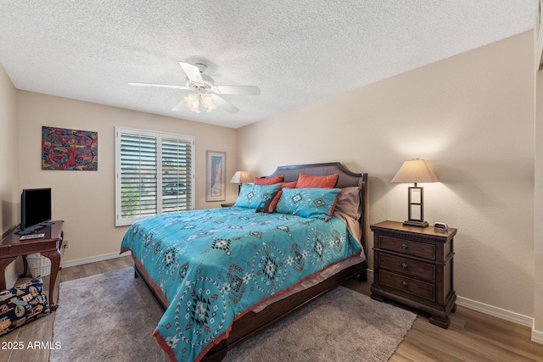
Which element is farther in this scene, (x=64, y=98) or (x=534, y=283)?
(x=64, y=98)

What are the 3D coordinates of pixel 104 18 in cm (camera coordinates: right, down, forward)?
(-127, -124, 177)

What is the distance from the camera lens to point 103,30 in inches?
75.4

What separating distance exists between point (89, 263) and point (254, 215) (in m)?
2.77

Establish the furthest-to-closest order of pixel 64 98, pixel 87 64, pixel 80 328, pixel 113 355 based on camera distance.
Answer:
pixel 64 98, pixel 87 64, pixel 80 328, pixel 113 355

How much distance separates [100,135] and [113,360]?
328cm

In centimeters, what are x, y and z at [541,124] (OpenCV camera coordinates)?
(200, -42, 172)

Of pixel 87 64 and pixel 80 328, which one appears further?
pixel 87 64

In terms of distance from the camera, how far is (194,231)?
2057 millimetres

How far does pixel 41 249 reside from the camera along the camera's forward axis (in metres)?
2.15

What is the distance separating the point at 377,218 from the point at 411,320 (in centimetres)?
118

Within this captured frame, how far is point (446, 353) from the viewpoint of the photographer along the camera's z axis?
65.4 inches

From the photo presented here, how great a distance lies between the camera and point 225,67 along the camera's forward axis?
251 centimetres

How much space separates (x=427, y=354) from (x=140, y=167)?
174 inches

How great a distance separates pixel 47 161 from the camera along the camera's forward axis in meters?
3.27

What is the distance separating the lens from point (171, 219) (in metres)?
2.62

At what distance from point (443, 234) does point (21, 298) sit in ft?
12.2

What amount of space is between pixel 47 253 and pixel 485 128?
427 centimetres

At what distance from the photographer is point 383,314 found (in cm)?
212

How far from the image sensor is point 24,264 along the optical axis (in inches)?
117

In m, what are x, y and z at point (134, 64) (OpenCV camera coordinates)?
(-1.44, -1.22, 2.45)

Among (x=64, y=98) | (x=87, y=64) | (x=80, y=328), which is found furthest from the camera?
(x=64, y=98)
